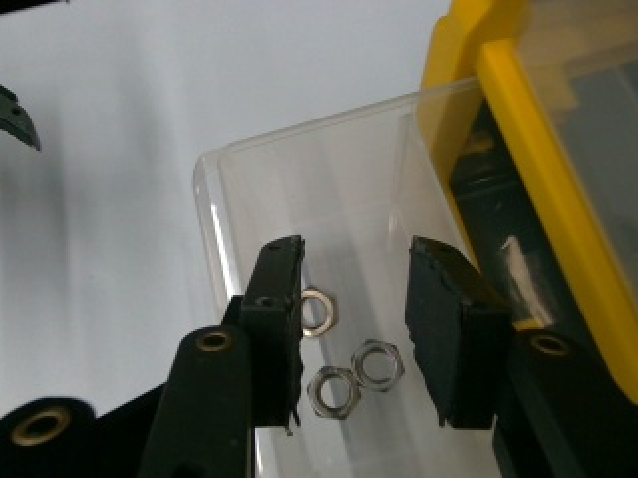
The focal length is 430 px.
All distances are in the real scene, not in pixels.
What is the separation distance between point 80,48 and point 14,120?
0.155 metres

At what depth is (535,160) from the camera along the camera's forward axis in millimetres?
126

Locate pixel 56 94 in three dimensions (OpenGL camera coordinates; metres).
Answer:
(-0.184, 0.101, -0.299)

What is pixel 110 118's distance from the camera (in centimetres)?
28.8

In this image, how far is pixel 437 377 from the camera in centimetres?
8.7

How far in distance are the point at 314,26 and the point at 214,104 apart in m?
0.086

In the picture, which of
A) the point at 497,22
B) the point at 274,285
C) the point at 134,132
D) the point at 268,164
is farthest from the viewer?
the point at 134,132

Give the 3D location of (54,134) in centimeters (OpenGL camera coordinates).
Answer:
(-17.9, 7.1, -28.9)

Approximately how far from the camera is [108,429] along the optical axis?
0.062 m

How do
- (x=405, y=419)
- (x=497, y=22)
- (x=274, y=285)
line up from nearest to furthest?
1. (x=274, y=285)
2. (x=497, y=22)
3. (x=405, y=419)

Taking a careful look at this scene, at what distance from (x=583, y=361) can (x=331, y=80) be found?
9.68 inches

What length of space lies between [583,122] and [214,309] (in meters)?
0.191

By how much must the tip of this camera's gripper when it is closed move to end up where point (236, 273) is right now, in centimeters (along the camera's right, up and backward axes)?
(-3.2, -0.4, -1.9)

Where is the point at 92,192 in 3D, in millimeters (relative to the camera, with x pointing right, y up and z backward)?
(-143, 30, -272)

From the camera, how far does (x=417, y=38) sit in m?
0.280

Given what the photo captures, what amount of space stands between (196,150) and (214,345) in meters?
0.222

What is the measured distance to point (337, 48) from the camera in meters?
0.285

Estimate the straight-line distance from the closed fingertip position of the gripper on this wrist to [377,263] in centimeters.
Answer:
11.9

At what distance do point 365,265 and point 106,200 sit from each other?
0.548 ft

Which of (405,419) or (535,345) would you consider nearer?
(535,345)

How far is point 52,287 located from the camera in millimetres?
254

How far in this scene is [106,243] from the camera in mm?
259

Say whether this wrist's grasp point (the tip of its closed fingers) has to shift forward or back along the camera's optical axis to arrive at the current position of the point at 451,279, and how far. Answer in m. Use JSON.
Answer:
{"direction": "back", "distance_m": 0.028}

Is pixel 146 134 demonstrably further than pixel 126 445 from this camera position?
Yes

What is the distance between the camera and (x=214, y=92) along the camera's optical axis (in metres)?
0.285

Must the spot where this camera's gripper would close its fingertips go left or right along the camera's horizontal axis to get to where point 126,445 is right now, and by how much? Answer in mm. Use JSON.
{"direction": "left", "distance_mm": 36}
